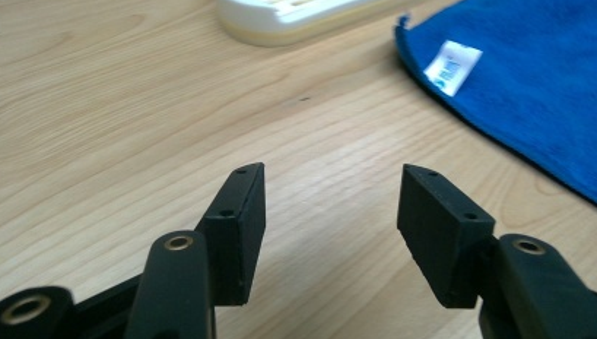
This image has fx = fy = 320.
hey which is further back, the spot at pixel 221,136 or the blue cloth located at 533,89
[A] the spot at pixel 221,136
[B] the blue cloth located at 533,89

B

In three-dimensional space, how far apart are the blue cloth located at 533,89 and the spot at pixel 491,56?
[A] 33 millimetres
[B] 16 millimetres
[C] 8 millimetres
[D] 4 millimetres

A

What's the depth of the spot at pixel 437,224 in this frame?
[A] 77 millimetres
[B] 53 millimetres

A

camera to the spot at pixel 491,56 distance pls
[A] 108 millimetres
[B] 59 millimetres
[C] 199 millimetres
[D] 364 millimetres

C

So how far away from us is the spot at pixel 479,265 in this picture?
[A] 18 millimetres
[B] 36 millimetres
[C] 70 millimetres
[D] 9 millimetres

C

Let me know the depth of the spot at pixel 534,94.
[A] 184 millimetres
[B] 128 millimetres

A

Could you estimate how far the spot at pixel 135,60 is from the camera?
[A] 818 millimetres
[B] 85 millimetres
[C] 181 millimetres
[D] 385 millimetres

C

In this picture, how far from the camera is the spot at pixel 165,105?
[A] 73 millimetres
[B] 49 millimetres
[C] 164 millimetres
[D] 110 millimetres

C

